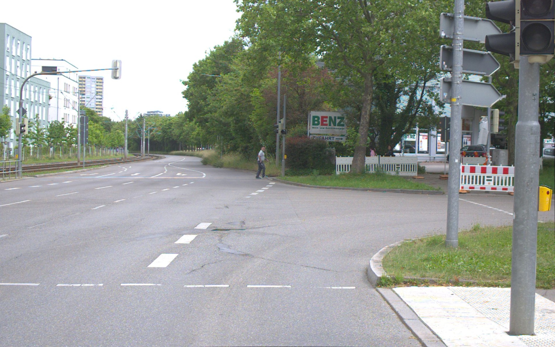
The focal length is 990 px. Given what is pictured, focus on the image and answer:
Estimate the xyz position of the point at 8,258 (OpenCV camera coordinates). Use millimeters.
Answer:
(-3686, 1208, 13682)

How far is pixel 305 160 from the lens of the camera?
5344 cm

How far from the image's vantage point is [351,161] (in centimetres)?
4943

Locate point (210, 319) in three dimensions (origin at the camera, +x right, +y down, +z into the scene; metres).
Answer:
(-0.60, 1.36, 9.08)

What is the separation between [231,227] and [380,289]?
833cm

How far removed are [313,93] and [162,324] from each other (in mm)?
51200

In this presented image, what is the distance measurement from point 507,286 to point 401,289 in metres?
1.18

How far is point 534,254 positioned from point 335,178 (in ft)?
105

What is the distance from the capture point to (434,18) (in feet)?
132

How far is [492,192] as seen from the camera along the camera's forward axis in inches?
1463

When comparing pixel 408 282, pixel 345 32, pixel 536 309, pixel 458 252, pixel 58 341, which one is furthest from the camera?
pixel 345 32

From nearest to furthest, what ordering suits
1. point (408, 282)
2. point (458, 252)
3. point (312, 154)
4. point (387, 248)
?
point (408, 282) < point (458, 252) < point (387, 248) < point (312, 154)

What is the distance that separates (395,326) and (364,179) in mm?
35346

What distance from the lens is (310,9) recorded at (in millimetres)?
43517

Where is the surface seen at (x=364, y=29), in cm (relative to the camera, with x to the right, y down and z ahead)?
(403, -635, 4500)

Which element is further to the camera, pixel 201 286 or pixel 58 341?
pixel 201 286

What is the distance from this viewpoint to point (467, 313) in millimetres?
9361

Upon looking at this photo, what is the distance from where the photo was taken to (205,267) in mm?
12938

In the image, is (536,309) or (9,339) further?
(536,309)

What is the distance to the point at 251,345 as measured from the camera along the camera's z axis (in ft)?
26.2

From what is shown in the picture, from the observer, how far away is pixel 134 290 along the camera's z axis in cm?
1070

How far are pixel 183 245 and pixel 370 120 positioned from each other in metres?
31.8

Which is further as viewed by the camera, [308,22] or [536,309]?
[308,22]
